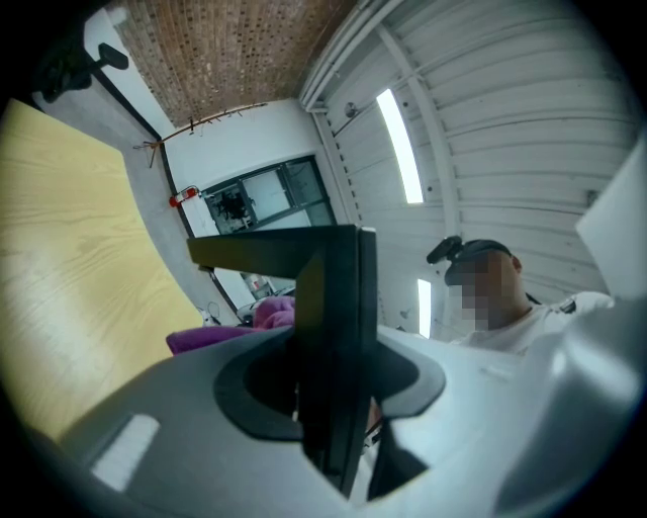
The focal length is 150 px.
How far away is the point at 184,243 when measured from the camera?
1673 mm

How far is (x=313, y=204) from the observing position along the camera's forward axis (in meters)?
2.940

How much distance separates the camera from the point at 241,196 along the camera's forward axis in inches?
91.09

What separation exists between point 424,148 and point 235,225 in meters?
2.886

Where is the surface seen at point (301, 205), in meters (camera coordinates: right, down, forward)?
(-0.435, -0.937, 2.825)

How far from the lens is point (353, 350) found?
68 millimetres

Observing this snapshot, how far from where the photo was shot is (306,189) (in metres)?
2.821

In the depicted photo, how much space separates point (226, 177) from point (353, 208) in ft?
7.397

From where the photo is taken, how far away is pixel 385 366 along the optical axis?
0.067 meters

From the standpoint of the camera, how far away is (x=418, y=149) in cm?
134.6

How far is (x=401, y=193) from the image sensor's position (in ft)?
6.022

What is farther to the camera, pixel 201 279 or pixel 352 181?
pixel 352 181

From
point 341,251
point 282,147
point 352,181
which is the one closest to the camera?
point 341,251

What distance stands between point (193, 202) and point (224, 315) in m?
1.731

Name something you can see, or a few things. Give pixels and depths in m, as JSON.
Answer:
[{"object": "dark slab", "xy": [333, 325], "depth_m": 0.070}]

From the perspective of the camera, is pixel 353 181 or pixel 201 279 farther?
pixel 353 181

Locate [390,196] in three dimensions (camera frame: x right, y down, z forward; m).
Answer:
(0.954, -0.838, 2.023)

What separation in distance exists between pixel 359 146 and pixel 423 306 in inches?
99.00
